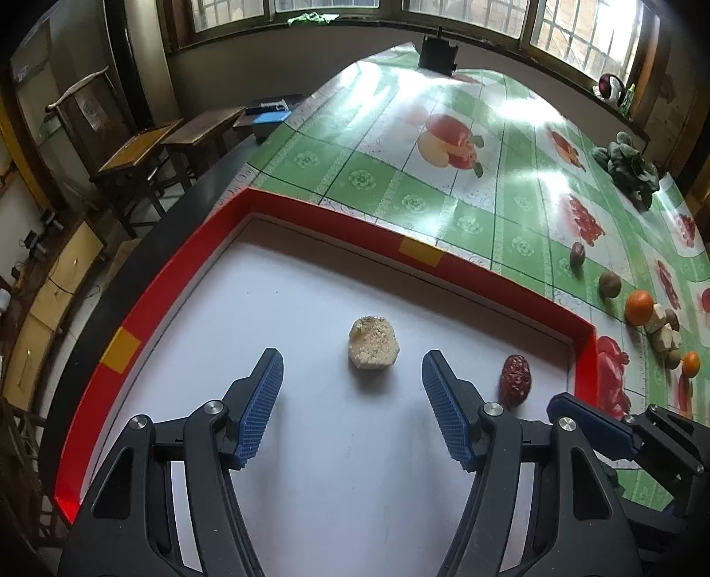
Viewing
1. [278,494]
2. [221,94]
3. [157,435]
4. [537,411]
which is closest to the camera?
[157,435]

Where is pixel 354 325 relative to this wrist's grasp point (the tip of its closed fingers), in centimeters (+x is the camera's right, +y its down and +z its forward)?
(0.2, -1.7, 0.5)

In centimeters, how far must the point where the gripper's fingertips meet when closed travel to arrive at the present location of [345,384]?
1.4

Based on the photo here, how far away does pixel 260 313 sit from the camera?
0.501 feet

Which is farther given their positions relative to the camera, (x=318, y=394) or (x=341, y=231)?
(x=341, y=231)

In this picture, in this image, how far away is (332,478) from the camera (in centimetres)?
10.7

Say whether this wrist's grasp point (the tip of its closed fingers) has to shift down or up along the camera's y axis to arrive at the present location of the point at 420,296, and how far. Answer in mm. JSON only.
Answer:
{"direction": "up", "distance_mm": 31}

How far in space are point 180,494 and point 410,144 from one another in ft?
1.07

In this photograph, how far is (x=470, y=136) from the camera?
256 mm

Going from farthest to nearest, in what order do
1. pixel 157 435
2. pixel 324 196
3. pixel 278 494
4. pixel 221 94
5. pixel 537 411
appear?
pixel 221 94 > pixel 324 196 > pixel 537 411 > pixel 278 494 > pixel 157 435

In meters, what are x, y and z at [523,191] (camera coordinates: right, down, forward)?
(0.188, -0.107, 0.242)

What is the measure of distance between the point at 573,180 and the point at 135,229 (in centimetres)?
174.3

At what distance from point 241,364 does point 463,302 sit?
13.7 centimetres

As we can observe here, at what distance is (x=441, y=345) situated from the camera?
147 millimetres

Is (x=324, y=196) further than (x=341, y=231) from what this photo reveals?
Yes

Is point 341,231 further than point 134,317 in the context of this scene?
Yes

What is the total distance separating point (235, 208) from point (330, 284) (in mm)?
86

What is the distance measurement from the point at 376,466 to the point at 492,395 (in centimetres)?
7.5

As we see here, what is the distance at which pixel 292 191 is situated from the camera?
209mm

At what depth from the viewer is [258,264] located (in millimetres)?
170

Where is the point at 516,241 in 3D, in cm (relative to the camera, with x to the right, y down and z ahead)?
(14.2, -4.2, 20.4)

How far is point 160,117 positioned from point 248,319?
5.780ft

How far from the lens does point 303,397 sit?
0.13m

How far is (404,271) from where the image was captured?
172 mm

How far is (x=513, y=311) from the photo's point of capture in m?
0.16

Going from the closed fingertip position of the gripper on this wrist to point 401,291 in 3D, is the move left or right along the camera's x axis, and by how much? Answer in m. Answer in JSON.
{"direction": "right", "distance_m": 0.031}

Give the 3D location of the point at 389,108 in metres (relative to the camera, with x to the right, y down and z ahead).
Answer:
(0.042, -0.198, 0.250)
